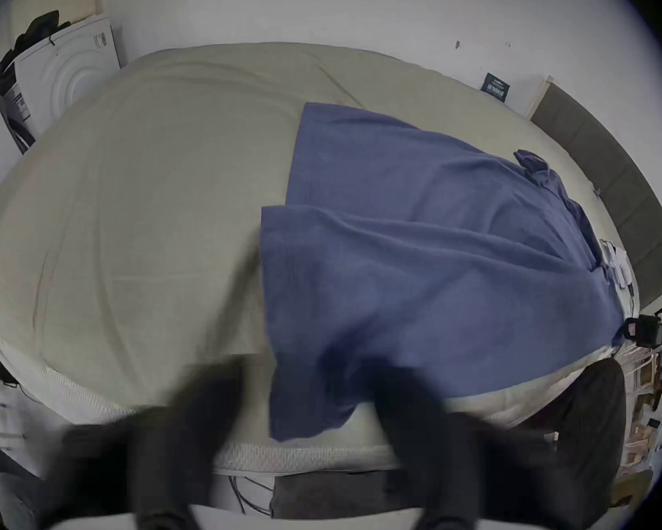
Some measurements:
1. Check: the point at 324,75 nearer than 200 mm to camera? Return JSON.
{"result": false}
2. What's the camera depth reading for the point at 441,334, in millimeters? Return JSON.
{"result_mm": 160}
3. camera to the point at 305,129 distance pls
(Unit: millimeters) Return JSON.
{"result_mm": 242}
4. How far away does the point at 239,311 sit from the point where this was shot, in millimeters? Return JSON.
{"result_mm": 140}
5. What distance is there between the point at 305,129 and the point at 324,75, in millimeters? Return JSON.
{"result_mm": 245}
